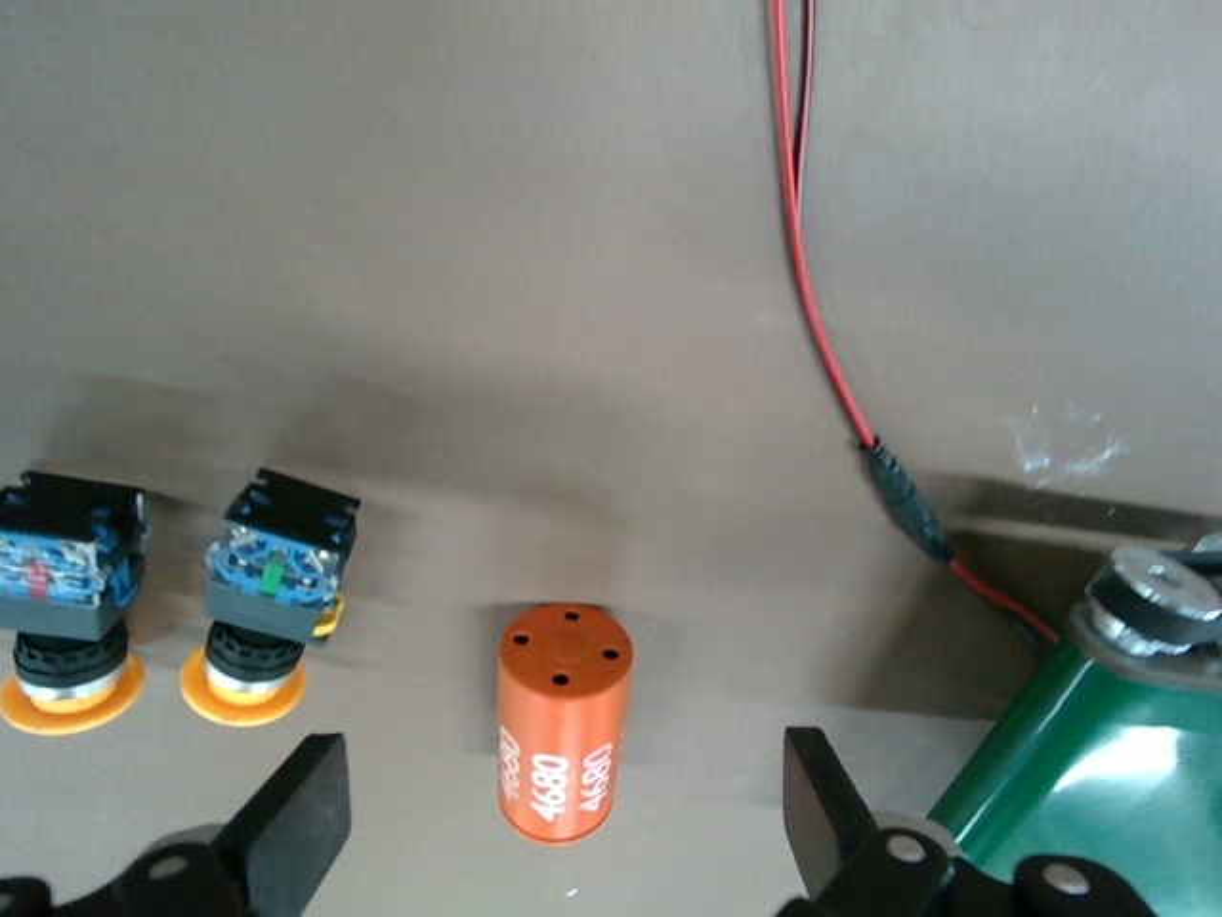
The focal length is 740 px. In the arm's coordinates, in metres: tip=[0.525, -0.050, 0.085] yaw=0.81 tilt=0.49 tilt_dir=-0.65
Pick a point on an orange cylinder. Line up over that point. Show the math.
Orange cylinder: at (566, 658)
Spot straight below the gripper: (566, 499)
Offset right in the picture: about -0.004 m
Offset up in the picture: about -0.045 m
Picture right, in the arm's axes = (cos(yaw), sin(yaw)) = (cos(0.81), sin(0.81)) = (0.689, 0.724)
Picture up, in the arm's axes = (-sin(yaw), cos(yaw)) = (-0.724, 0.689)
Move = offset right * picture right + offset up * picture up = -0.004 * (0.689, 0.724) + (-0.045) * (-0.724, 0.689) = (0.030, -0.034) m
Target = tip + move = (0.525, -0.050) + (0.030, -0.034) = (0.555, -0.084) m
Distance to move = sqrt(0.030^2 + (-0.034)^2) = 0.045 m
Lined up before moving (within 0.02 m)? 0.045 >= 0.02, so no
